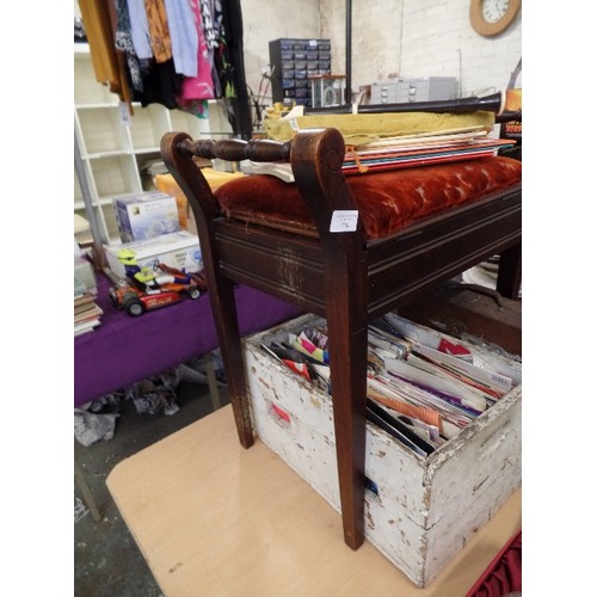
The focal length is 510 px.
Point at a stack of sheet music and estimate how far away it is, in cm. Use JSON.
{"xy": [400, 153], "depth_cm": 80.3}
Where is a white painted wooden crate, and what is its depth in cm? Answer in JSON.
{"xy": [398, 473], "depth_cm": 76.0}
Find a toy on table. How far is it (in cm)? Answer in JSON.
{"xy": [152, 285], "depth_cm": 139.8}
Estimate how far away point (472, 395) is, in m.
0.881
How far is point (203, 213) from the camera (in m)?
0.892
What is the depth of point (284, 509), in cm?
96.6
